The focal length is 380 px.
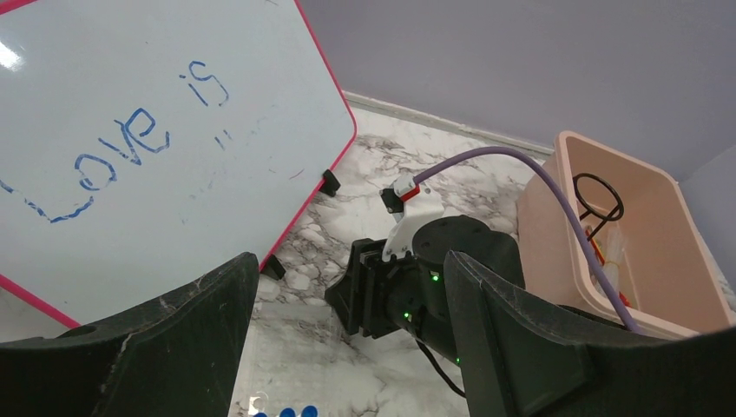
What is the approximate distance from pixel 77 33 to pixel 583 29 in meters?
0.66

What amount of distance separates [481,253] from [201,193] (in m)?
0.27

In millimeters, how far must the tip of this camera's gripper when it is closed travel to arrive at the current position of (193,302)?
68

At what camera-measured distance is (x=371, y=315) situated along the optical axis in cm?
35.8

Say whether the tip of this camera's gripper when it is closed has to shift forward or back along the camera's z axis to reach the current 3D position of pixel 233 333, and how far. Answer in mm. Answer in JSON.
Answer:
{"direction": "back", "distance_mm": 31}

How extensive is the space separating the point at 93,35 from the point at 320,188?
0.31 m

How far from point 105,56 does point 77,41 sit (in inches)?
0.76

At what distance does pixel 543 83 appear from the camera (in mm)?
675

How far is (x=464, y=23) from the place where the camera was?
0.59m

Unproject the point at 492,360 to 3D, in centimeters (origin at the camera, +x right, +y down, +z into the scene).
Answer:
(3.1, 3.8, 9.6)

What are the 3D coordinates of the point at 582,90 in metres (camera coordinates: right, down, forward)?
(0.388, -0.224, 0.685)

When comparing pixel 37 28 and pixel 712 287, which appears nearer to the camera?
pixel 37 28

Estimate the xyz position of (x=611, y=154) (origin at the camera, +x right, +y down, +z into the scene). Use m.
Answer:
(0.368, -0.090, 0.572)

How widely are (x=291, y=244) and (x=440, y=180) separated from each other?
0.924 feet

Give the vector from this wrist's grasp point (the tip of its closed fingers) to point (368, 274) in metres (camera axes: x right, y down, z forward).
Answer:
(0.004, 0.039, 0.201)

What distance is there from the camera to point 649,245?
0.57 meters

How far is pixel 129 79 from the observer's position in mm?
313

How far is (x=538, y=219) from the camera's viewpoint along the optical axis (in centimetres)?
55.2

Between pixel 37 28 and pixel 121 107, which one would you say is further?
pixel 121 107

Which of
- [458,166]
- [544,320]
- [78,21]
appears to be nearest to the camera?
[544,320]

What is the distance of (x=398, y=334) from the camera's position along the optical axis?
460mm

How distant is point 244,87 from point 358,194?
0.22 meters

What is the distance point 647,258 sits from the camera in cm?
56.6

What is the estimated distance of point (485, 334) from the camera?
3.95 inches

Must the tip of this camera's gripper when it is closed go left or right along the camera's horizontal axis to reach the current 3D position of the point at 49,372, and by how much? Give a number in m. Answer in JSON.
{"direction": "left", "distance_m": 0.036}

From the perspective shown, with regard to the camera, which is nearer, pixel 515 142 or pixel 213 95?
pixel 213 95

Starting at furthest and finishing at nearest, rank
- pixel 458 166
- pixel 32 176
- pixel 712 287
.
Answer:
pixel 458 166 > pixel 712 287 > pixel 32 176
